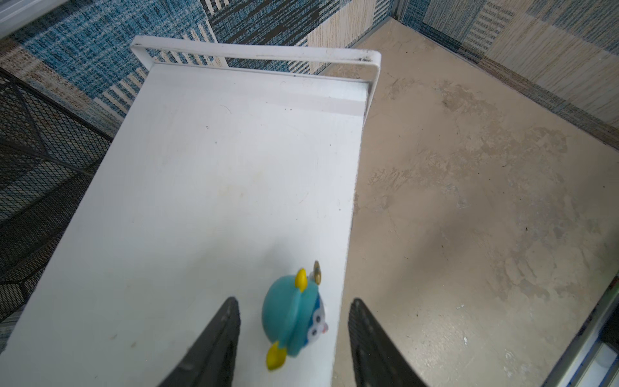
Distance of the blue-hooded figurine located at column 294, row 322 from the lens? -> 8.2 centimetres
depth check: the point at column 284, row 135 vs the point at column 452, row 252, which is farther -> The point at column 452, row 252
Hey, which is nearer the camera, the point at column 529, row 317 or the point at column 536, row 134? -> The point at column 529, row 317
